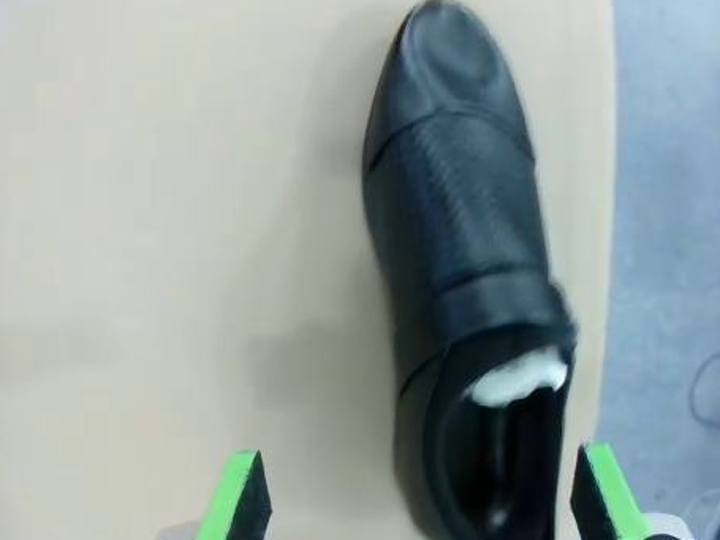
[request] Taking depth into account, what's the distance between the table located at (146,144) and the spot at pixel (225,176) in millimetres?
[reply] 42 mm.
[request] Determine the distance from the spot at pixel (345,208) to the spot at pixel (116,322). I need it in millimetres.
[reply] 127 mm.
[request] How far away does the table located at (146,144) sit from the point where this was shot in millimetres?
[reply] 261 mm.
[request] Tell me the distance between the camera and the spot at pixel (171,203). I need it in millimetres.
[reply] 267 mm.
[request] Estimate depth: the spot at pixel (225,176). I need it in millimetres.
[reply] 271 mm.
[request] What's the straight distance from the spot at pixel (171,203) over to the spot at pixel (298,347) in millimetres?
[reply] 95 mm.
